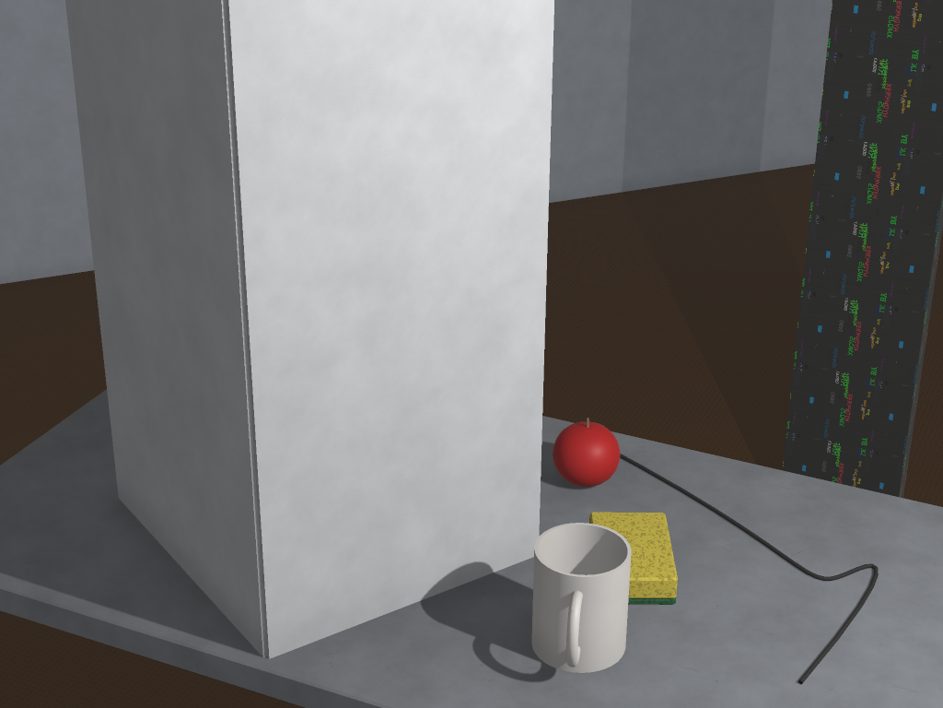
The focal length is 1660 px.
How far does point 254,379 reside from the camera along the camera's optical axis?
4.364ft

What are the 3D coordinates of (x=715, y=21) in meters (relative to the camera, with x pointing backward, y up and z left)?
(-4.591, 0.916, -0.672)

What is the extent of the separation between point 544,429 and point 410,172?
1.793ft

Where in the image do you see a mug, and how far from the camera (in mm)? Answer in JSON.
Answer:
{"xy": [577, 604], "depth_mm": 1385}

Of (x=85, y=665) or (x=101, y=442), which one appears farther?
(x=85, y=665)

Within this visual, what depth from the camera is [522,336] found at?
147.8 cm

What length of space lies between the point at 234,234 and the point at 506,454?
1.232 feet

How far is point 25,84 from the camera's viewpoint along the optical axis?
12.963 ft

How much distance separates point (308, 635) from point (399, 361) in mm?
263

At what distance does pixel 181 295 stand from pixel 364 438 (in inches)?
7.70

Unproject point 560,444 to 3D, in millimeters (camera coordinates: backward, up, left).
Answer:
(-1691, -92, -90)

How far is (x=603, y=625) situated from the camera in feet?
4.666

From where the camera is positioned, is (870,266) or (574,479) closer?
(574,479)

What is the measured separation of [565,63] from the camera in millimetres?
4471

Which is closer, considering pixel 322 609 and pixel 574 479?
pixel 322 609

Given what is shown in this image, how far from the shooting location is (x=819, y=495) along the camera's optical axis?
1700mm

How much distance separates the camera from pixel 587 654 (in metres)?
1.432

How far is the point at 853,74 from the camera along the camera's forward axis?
2.819 metres
